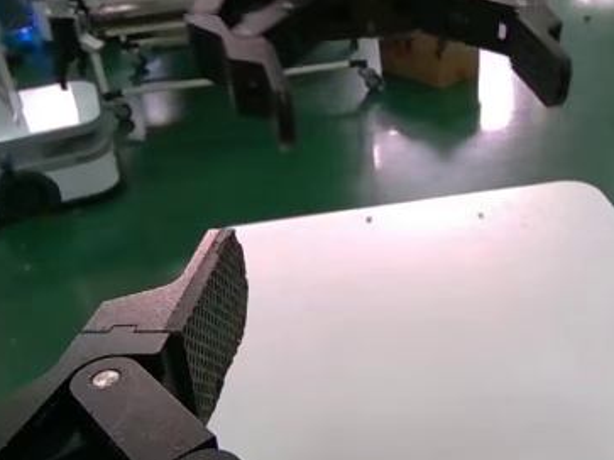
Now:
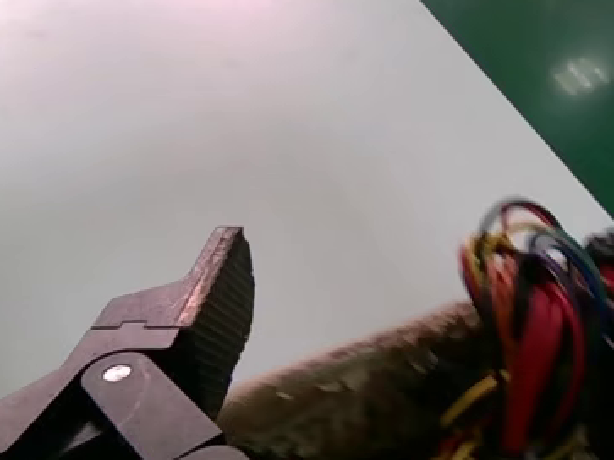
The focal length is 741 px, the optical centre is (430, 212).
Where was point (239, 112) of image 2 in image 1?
[528, 386]
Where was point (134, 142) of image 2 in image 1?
[441, 402]
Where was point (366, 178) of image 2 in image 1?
out of view
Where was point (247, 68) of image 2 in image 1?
[535, 345]
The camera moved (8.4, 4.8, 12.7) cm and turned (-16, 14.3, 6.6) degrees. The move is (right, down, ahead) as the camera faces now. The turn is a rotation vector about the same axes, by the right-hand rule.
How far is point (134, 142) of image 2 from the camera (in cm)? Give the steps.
Match in image 1: (441, 402)
Lens distortion: small
With the camera's turn undone = (441, 402) rotated by (16, -14.3, -6.6) degrees = (265, 201)
Disparity in x = 265 - 134 = 131 px
Pixels from centre = 265 - 430 = -165 px
Depth = (focal length * move right - pixels from centre * move ahead) / disparity = (741 * 8.4 - (-165) * 12.7) / 131 = (6224.4 - (-2095.5)) / 131 = 8319.9 / 131 = 63.5 cm
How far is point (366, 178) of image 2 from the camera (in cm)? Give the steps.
Match in image 1: out of view, so can't triangulate
Depth ~ 60.3 cm
